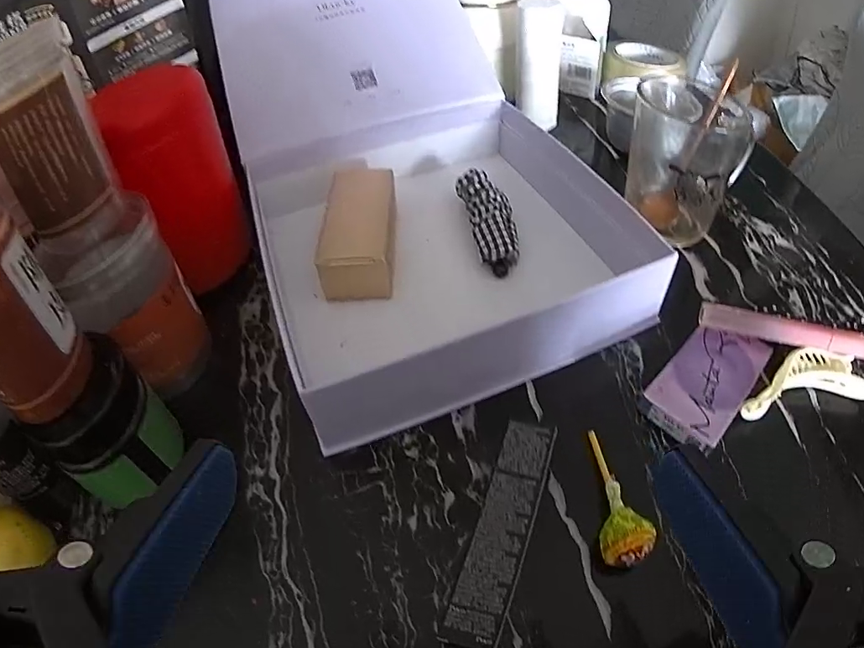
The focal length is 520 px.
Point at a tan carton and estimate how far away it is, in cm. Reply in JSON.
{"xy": [356, 235], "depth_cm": 32.3}
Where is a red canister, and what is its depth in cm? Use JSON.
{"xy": [168, 173], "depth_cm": 27.7}
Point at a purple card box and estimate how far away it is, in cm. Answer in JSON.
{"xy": [709, 386], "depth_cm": 26.1}
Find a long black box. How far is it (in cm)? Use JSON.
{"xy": [501, 537], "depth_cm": 21.1}
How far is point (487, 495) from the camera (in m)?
0.23
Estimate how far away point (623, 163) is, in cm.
44.7
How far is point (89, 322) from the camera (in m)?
0.22
